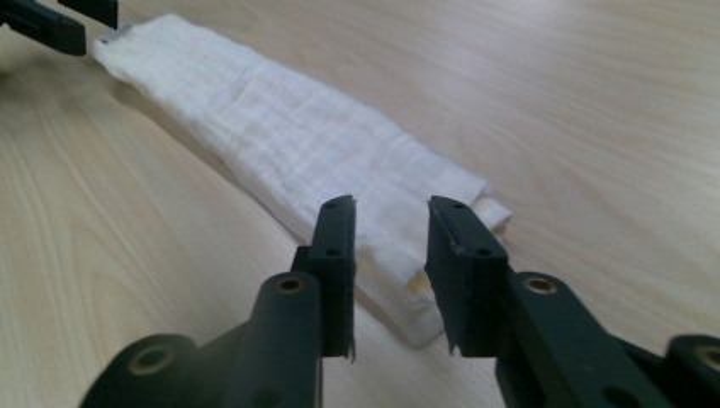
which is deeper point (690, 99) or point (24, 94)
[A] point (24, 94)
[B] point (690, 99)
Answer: A
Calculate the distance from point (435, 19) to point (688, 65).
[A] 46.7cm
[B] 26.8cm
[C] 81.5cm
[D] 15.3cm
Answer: D
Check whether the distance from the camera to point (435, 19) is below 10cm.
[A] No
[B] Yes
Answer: A
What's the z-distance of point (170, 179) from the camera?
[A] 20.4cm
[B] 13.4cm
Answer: A
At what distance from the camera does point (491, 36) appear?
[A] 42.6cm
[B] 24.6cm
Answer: B
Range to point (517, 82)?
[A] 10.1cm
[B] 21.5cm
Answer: B
